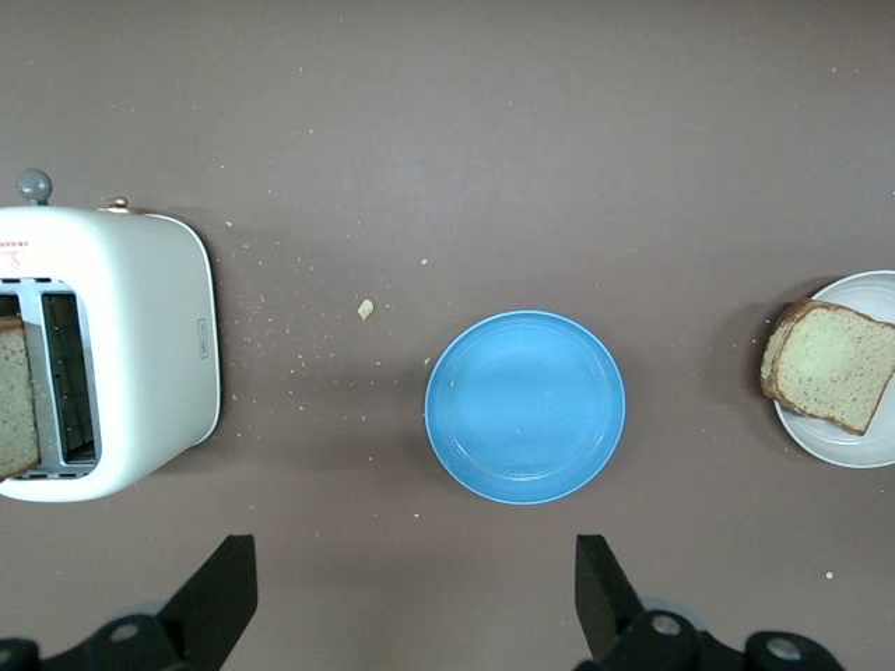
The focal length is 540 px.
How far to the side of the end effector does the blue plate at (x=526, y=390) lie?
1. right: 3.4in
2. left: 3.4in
1.

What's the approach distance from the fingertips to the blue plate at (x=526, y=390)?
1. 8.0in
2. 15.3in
2.

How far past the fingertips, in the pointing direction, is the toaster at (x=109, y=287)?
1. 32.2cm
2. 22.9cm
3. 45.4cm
2.

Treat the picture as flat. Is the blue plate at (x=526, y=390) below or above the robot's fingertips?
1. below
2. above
2.

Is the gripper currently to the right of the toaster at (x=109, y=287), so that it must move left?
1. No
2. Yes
2.

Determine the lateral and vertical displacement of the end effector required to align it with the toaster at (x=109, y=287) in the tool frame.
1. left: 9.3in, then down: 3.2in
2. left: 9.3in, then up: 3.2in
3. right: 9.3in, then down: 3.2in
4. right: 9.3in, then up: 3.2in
2.

